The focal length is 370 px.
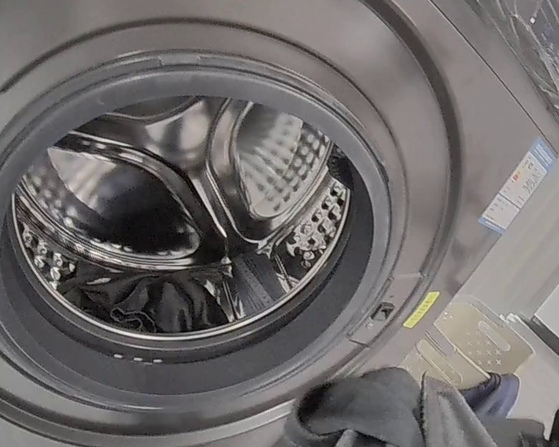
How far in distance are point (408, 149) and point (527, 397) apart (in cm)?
158.9

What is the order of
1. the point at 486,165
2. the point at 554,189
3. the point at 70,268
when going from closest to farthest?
the point at 486,165, the point at 70,268, the point at 554,189

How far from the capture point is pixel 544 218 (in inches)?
57.22

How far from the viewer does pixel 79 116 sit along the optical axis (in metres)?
0.195

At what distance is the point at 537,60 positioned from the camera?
9.28 inches

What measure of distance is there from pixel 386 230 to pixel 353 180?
0.055 meters

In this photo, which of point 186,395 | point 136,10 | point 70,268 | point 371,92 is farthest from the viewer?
point 70,268

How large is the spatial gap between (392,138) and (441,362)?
0.570 m

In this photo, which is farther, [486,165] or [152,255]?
[152,255]

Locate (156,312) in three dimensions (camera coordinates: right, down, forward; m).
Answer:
(-0.153, 0.108, 0.467)

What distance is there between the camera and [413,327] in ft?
1.370

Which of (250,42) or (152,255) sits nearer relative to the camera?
(250,42)

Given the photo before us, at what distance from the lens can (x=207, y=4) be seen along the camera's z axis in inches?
7.22

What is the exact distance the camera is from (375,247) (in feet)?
1.051

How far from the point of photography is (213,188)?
57.2 cm

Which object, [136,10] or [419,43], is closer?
[136,10]

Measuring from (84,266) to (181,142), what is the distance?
0.227 m

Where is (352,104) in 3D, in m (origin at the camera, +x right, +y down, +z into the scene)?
(0.047, -0.081, 0.241)

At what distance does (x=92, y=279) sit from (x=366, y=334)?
0.340 metres

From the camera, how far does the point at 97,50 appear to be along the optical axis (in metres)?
0.182

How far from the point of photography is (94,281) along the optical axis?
0.468 metres

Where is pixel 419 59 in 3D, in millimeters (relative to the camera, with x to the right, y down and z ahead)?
(91, -114, 226)

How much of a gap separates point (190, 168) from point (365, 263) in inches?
12.29
